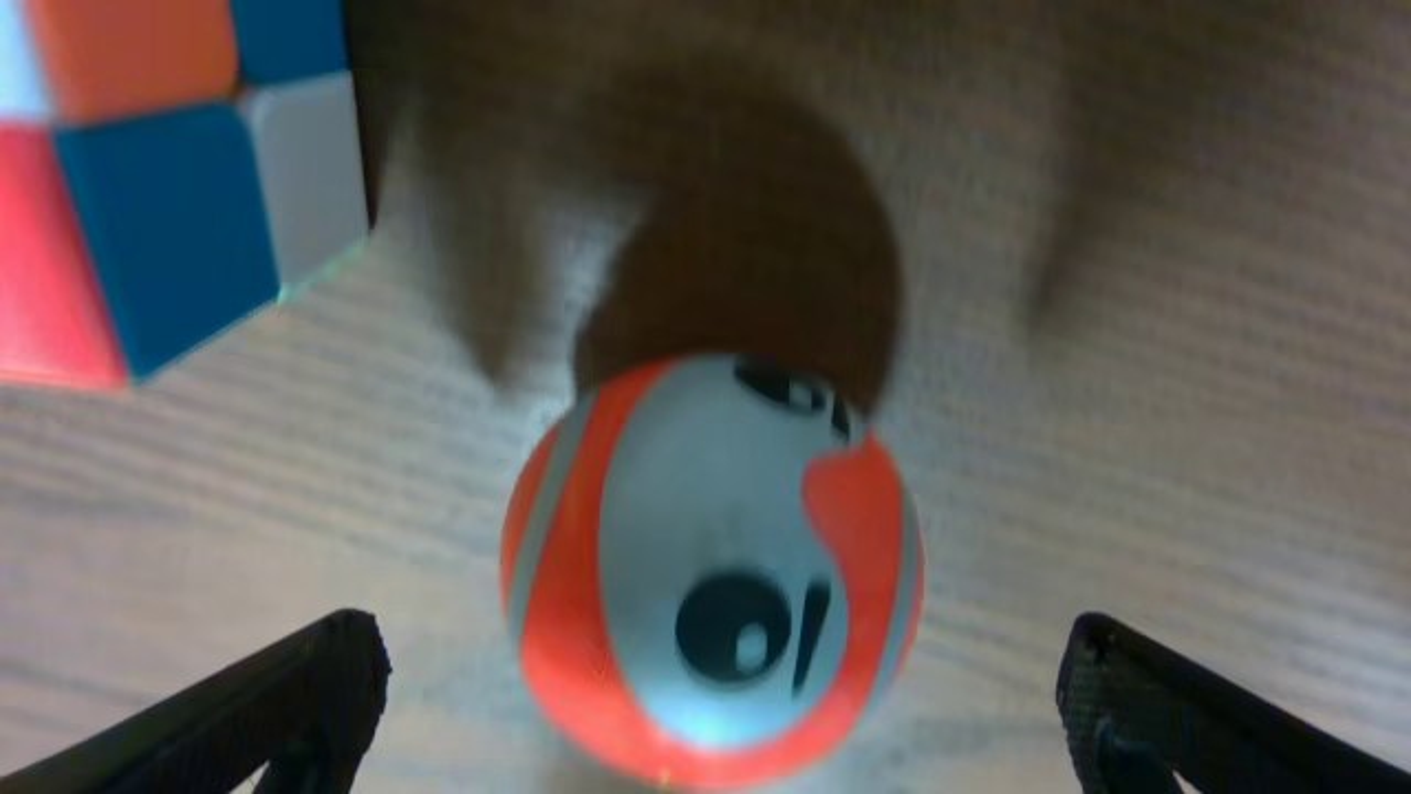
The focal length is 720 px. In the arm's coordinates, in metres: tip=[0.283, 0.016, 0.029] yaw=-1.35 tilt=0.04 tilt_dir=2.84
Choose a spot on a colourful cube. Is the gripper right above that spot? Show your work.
Colourful cube: pixel (184, 206)
Spot straight below the gripper: (703, 651)
Error right in the picture ≈ -0.052 m
Error up in the picture ≈ 0.058 m
Picture right, in the arm's axes = (cos(yaw), sin(yaw)) = (cos(-1.35), sin(-1.35)) = (0.219, -0.976)
Picture up, in the arm's axes = (-sin(yaw), cos(yaw)) = (0.976, 0.219)
Move = error right × picture right + error up × picture up = -0.052 × (0.219, -0.976) + 0.058 × (0.976, 0.219) = (0.045, 0.063) m
Target = tip + move = (0.283, 0.016) + (0.045, 0.063) = (0.328, 0.079) m
Length of the move = √(0.045² + 0.063²) = 0.077 m
Lined up (within 0.02 m)? 0.077 ≥ 0.02, so no
